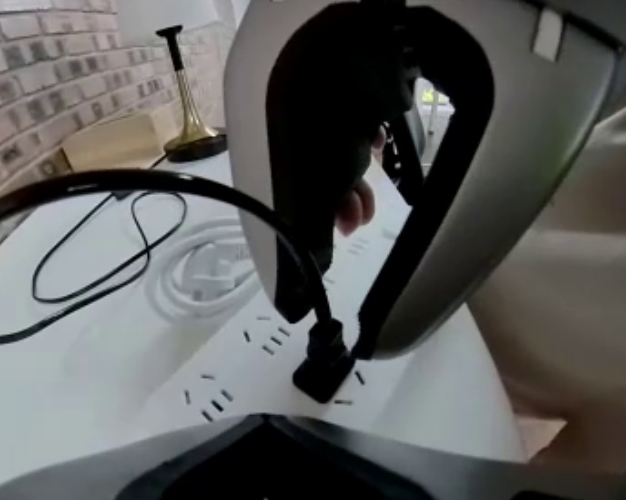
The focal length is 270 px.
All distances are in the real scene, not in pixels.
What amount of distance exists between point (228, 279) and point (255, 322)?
0.039 meters

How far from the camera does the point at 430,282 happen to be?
7.8cm

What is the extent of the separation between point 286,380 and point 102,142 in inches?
23.64

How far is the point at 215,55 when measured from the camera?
71.87 inches

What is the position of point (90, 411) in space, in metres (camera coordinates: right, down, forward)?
(-0.133, 0.097, 0.114)

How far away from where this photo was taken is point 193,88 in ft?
4.360

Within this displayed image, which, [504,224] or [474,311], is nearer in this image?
[504,224]

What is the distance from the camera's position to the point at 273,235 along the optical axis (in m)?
0.098

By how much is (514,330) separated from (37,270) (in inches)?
17.55

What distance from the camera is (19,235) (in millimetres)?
292

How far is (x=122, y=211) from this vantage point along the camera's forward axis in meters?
0.307

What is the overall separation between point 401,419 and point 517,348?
9.5cm

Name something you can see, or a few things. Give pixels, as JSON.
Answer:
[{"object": "plug", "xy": [319, 368]}]

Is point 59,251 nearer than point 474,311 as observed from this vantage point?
No

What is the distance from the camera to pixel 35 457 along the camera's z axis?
3.31 inches

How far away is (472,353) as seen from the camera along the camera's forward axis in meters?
0.151

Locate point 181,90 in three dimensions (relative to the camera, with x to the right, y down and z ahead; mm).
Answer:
(-212, -280, 405)
